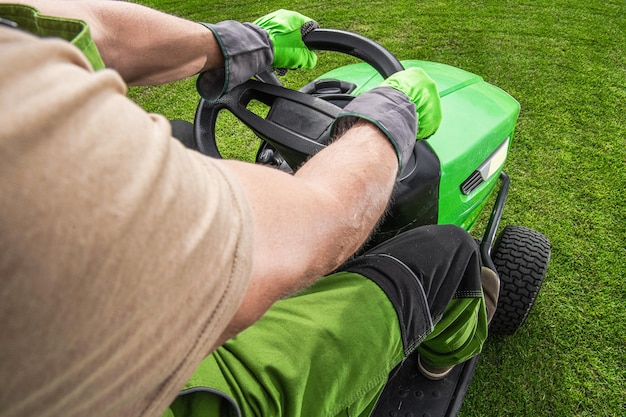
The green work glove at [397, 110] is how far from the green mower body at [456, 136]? 0.35 m.
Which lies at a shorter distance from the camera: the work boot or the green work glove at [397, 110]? The green work glove.
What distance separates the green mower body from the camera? 1.59 m.
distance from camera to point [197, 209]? 0.94 m.
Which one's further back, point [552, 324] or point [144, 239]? Point [552, 324].
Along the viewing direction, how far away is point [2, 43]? 0.86 m.
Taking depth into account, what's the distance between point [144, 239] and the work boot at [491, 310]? 1.01 m.
